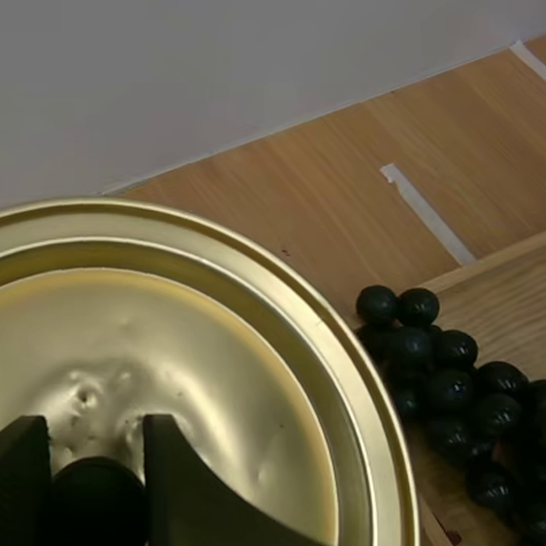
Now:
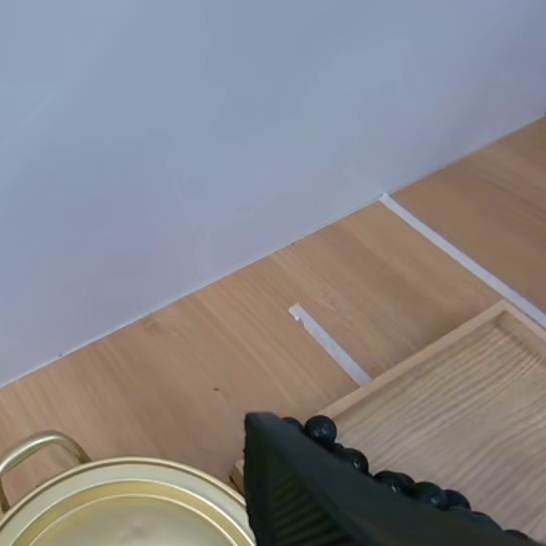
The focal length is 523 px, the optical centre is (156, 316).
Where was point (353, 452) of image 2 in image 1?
[459, 336]
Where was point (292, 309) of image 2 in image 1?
[385, 169]
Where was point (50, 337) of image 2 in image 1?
[89, 166]
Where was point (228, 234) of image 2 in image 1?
[322, 60]
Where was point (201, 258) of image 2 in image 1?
[284, 89]
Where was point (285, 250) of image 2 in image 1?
[383, 99]
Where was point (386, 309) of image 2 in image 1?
[502, 181]
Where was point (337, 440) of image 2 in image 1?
[435, 322]
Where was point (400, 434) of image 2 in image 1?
[508, 326]
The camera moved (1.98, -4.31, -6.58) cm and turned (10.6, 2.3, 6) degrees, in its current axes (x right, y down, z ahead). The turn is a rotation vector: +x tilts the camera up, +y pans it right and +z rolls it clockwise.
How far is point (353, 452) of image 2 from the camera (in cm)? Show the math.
In image 1: (459, 336)
Lens distortion: small
With the camera's turn undone = (459, 336) rotated by (-10.6, -2.3, -6) degrees = (442, 402)
Shift in x = 442 − 353 = 89 px
Pixels from centre = 442 − 156 = 286 px
Depth = (focal length × move right − pixels from centre × move ahead) / shift = (523 × 1.98 − 286 × (-6.58)) / 89 = (1035.54 − (-1881.88)) / 89 = 2917.42 / 89 = 32.8 cm
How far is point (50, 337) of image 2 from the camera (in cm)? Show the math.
In image 1: (89, 166)
Lens distortion: small
With the camera's turn undone = (89, 166) rotated by (-10.6, -2.3, -6) degrees = (60, 274)
Shift in y = 274 − 337 = -63 px
Pixels from centre = 274 − 316 = -42 px
Depth = (focal length × move down − pixels from centre × move ahead) / shift = (523 × (-4.31) − (-42) × (-6.58)) / (-63) = (-2254.13 − 276.36) / (-63) = -2530.49 / (-63) = 40.2 cm
